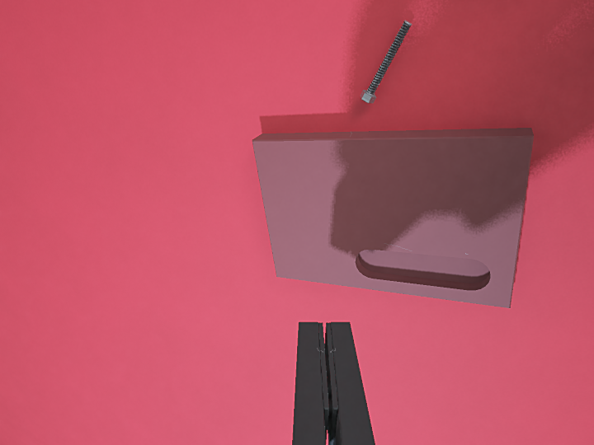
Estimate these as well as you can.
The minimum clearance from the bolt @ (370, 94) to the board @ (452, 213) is 0.4 in.
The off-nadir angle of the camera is 36 degrees.
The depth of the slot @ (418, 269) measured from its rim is 0.2 in.
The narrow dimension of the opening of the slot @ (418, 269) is 0.6 in.
